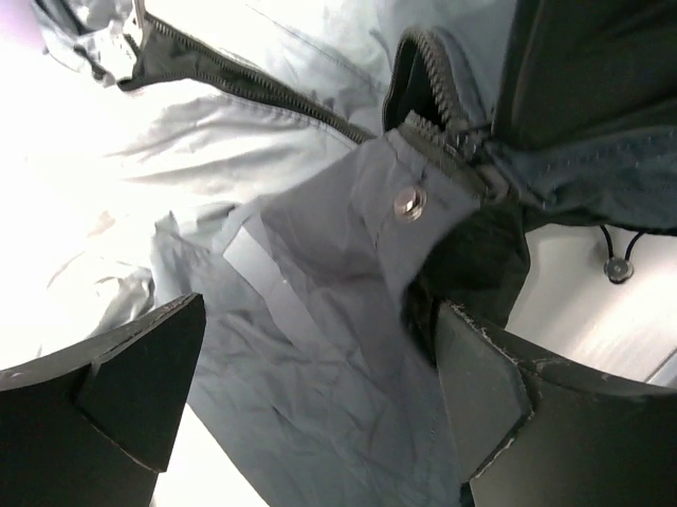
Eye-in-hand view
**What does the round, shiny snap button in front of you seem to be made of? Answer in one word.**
Metal

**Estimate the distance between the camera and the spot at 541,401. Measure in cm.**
7.0

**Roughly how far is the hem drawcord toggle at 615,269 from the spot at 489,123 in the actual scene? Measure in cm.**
21.6

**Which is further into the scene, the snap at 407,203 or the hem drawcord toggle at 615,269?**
hem drawcord toggle

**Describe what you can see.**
Between two dark gripper fingers is a grey garment with dark zippers, a shiny round snap and a small toggle on a black cord, lying on a brightly lit white surface.

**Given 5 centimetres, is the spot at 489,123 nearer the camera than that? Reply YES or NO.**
NO

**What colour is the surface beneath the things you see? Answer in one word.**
White

